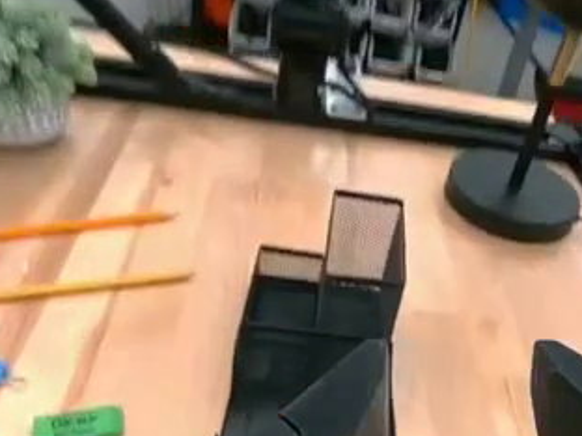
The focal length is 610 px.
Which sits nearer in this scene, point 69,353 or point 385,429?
point 385,429

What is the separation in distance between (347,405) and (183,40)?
9.289 ft

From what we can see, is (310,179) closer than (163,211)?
No

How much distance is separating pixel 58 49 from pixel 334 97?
1.006ft

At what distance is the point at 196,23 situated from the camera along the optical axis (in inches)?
107.29

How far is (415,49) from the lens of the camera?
2.276 metres

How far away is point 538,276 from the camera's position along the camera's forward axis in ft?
1.824

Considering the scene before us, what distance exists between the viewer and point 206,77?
773 millimetres

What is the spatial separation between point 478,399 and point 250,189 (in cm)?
31.1

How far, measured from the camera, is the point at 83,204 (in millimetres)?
575

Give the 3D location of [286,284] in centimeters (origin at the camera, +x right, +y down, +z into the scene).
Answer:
(-0.2, 5.5, 50.8)

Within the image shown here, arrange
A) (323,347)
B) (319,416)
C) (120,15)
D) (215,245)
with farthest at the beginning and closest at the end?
(120,15), (215,245), (323,347), (319,416)

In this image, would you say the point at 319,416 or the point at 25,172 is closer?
the point at 319,416

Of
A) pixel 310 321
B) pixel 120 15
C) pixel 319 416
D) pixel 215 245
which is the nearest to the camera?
pixel 319 416

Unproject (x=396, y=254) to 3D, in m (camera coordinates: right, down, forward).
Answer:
(0.073, 0.025, 0.413)

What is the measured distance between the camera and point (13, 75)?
1.874 feet

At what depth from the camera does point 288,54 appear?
0.714m

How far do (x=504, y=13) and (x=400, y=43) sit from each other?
6.624ft

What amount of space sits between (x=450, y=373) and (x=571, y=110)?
84.73 inches

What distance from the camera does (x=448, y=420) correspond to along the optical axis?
0.411m

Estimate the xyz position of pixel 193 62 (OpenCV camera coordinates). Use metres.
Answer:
(-0.122, -0.201, 0.836)

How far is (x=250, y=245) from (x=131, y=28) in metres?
0.300

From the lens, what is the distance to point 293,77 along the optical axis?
725 millimetres
